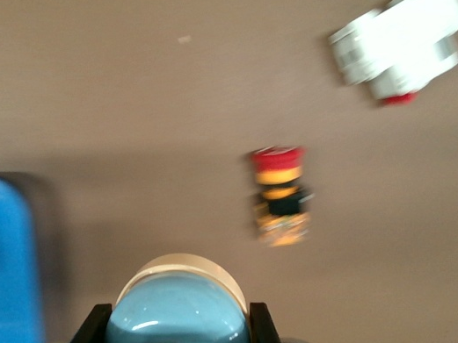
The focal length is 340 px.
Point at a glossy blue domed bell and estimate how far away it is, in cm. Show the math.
Location: (179, 337)
Edge pixels: (107, 328), (249, 328)
Apparent size = 249 - 107 = 142 px
True size ≈ 5.4 cm
Depth = focal length * true size / apparent size = 340 * 5.4 / 142 = 12.9 cm
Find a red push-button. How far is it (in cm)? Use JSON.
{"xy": [280, 196], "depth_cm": 27.1}
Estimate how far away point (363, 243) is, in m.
0.31
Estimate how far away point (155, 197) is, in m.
0.30
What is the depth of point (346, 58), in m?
0.27
